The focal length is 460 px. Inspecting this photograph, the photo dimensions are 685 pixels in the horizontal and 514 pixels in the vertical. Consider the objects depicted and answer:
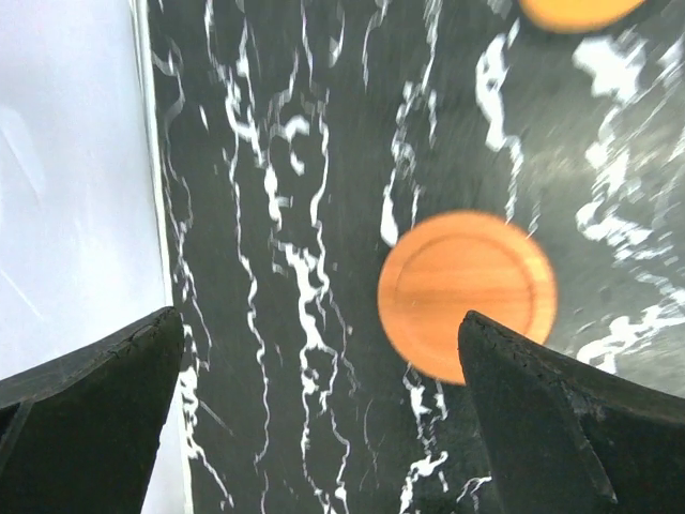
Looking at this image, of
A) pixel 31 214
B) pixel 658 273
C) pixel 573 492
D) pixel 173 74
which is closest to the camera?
pixel 573 492

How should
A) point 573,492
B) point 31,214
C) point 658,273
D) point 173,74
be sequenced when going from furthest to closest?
point 173,74 → point 31,214 → point 658,273 → point 573,492

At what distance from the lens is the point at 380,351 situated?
265 mm

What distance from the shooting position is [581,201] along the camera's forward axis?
0.750 ft

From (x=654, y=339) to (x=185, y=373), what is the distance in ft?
0.888

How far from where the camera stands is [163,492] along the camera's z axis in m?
0.309

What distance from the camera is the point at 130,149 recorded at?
302 millimetres

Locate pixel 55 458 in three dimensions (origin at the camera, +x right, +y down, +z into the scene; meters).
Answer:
(-0.050, 0.035, 0.077)

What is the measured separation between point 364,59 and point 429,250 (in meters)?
0.110

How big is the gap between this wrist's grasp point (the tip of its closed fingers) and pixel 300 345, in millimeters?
136

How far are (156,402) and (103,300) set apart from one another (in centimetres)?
19.9

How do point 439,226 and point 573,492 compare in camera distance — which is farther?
point 439,226

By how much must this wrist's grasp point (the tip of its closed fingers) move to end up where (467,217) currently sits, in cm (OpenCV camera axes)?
(7.1, -3.9, 9.1)

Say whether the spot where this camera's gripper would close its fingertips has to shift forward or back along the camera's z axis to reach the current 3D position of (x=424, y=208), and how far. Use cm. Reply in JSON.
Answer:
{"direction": "forward", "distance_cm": 10.2}

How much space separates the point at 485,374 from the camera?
125 millimetres

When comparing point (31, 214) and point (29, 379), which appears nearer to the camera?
point (29, 379)

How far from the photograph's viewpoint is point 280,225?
277mm

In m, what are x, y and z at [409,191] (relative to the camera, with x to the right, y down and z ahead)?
(0.036, -0.036, 0.252)

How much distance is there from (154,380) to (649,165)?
22.9cm

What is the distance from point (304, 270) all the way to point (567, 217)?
14.3 centimetres

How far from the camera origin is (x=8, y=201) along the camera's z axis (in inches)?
9.32

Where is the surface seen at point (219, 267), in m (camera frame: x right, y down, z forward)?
(-0.078, 0.006, 0.291)

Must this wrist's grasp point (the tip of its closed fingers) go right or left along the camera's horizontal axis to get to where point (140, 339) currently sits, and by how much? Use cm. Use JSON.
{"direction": "left", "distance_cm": 4.3}

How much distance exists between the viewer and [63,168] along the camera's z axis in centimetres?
27.0

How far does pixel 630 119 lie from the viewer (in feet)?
0.720

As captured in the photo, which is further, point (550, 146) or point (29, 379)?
point (550, 146)

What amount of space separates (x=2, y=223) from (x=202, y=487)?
209 millimetres
